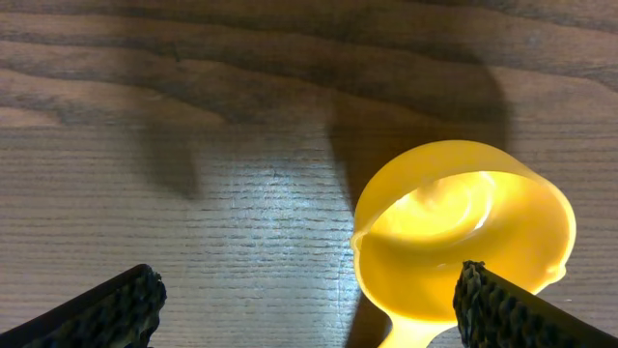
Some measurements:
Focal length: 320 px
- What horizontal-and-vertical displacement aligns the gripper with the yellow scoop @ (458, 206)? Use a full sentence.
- To point right at the yellow scoop, I need to shift 5.6 cm right and 1.0 cm up.
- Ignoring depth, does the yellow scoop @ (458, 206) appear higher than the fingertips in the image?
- Yes.
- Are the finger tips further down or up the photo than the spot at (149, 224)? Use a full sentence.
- In the photo, the finger tips appear further down.
